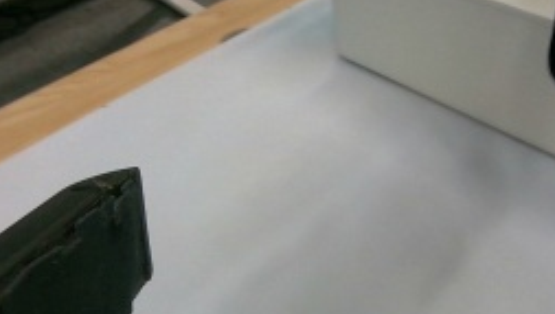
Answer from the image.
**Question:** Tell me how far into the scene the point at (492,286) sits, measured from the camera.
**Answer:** 24.3 centimeters.

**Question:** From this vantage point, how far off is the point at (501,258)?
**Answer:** 25.4 centimeters.

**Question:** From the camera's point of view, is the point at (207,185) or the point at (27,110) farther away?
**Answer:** The point at (27,110).

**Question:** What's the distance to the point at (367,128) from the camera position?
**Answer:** 34.2 centimeters.

